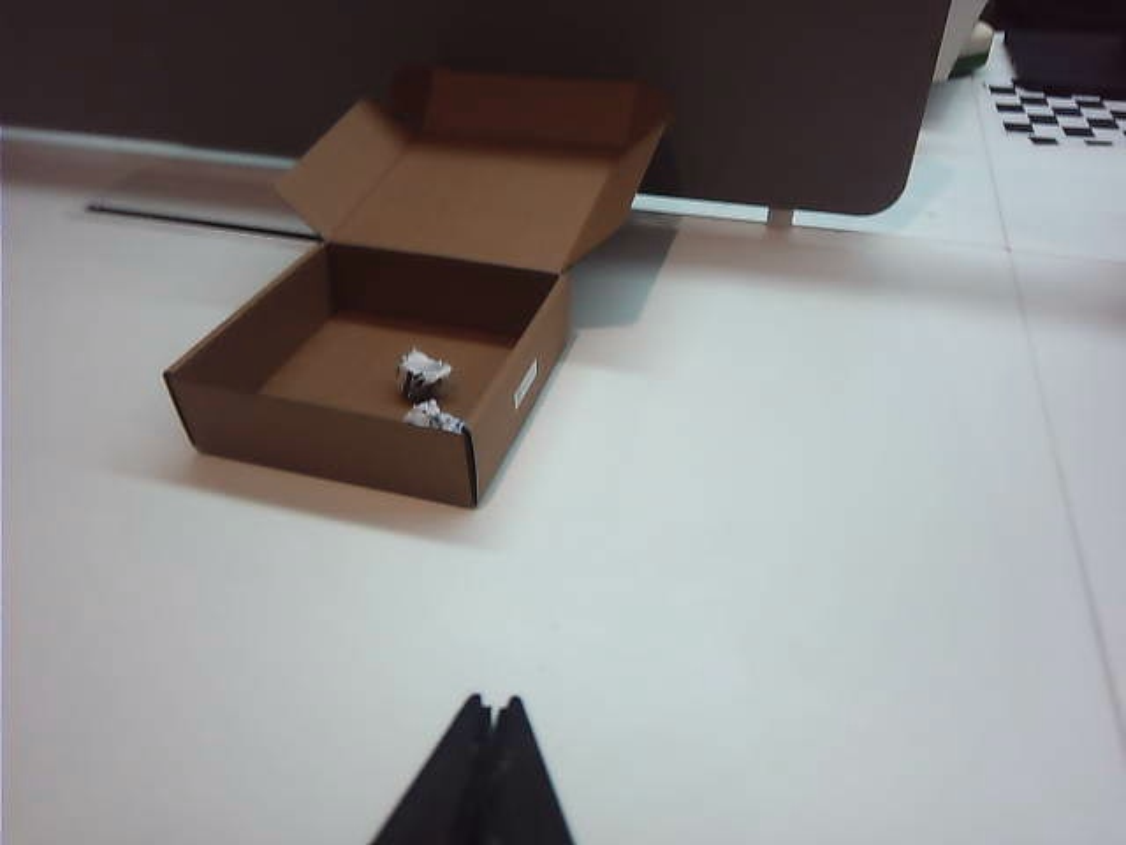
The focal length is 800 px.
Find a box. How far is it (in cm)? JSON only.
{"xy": [454, 198], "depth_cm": 67.3}
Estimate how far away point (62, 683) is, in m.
0.400
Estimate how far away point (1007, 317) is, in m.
0.642
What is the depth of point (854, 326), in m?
0.636
